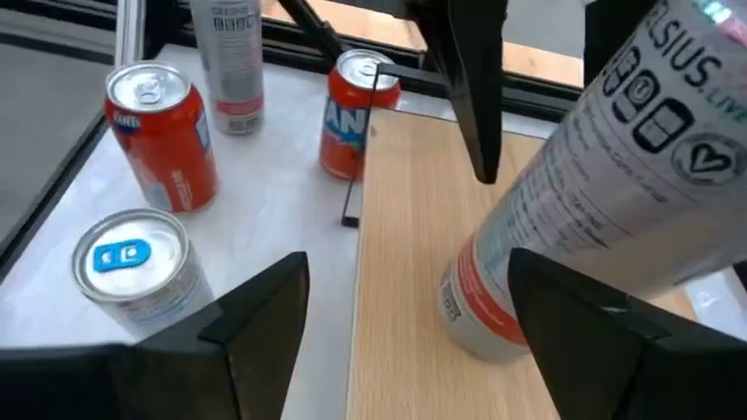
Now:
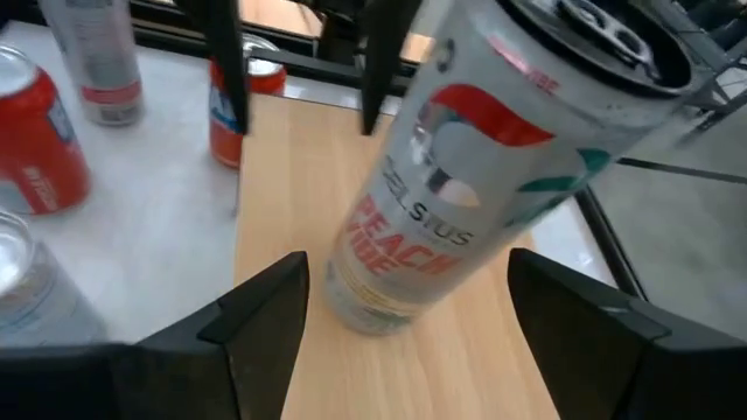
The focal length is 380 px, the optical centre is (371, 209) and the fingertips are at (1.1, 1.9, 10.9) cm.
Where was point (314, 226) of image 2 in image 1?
[435, 245]
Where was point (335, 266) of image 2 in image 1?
[455, 286]
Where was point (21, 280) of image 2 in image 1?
[176, 275]
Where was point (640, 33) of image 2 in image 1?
out of view
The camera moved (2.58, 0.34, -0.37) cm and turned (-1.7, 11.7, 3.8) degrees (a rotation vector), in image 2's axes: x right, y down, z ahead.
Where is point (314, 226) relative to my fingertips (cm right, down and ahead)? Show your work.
In image 1: (435, 245)
Lens distortion: small
With the camera's turn undone = (435, 245) rotated by (1.7, -11.7, -3.8) degrees = (359, 232)
Shift in x = 359 - 314 = 45 px
Pixels from centre = 359 - 371 = -12 px
Depth = (focal length × move right - pixels from centre × move ahead) / shift = (380 × 2.58 - (-12) × (-0.37)) / 45 = (980.4 - 4.44) / 45 = 975.96 / 45 = 21.7 cm
Right of the camera = (x - centre x) × depth / focal length = (314 - 371) × 21.7 / 380 = -3.3 cm
Down from the camera = (y - centre y) × depth / focal length = (226 - 209) × 21.7 / 380 = 1.0 cm
Offset = (right, down, depth) - fingertips = (-3.3, 1.0, 21.7) - (1.1, 1.9, 10.9) = (-4.4, -0.9, 10.8) cm
Between the fingers? no
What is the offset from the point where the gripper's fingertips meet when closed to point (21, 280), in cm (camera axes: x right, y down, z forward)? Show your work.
In image 1: (176, 275)
Lens distortion: small
With the camera's turn undone = (176, 275) rotated by (1.7, -11.7, -3.8) degrees = (72, 289)
Shift in x = 72 - 21 = 51 px
Pixels from centre = 72 - 371 = -299 px
Depth = (focal length × move right - pixels from centre × move ahead) / shift = (380 × 2.58 - (-299) × (-0.37)) / 51 = (980.4 - 110.63) / 51 = 869.77 / 51 = 17.1 cm
Right of the camera = (x - centre x) × depth / focal length = (21 - 371) × 17.1 / 380 = -15.8 cm
Down from the camera = (y - centre y) × depth / focal length = (280 - 209) × 17.1 / 380 = 3.2 cm
Offset = (right, down, depth) - fingertips = (-15.8, 3.2, 17.1) - (1.1, 1.9, 10.9) = (-16.9, 1.3, 6.2) cm
Between the fingers? no
